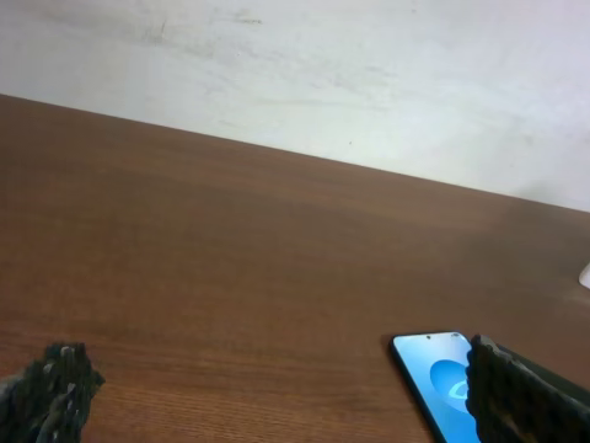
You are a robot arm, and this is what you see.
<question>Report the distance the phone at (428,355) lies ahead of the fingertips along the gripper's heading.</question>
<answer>~17 centimeters</answer>
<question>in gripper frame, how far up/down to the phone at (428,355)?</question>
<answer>down by 17 centimeters</answer>
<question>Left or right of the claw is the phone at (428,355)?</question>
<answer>right</answer>
